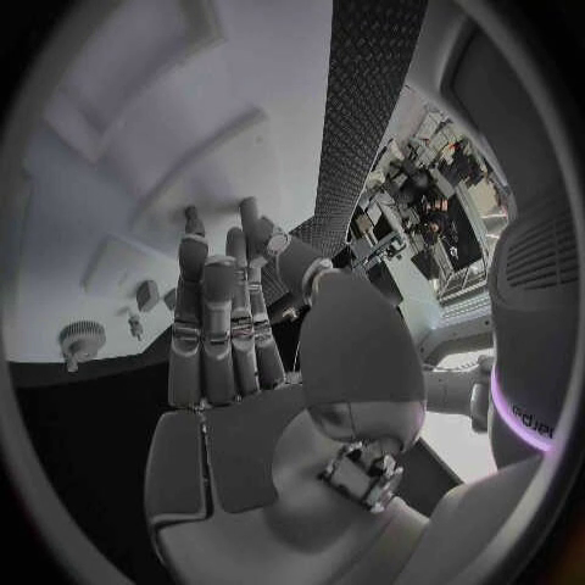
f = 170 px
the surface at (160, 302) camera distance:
167 mm
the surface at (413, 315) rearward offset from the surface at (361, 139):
2530 mm
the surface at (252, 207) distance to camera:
121 mm
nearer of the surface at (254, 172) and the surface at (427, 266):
The surface at (254, 172)
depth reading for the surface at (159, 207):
81 mm
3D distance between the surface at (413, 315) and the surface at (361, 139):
3503 mm
